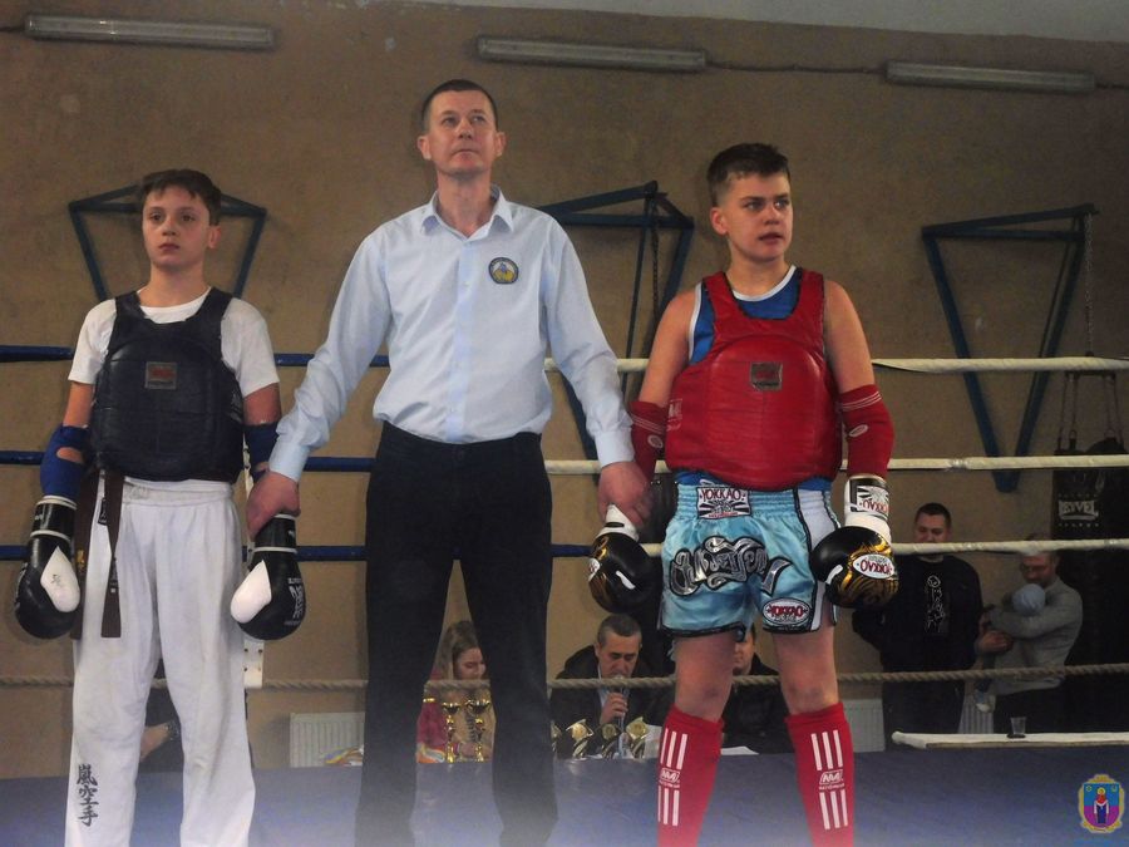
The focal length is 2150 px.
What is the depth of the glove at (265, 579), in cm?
453.0
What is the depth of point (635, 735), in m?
7.870
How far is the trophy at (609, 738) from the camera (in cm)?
790.0
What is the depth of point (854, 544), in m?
4.328
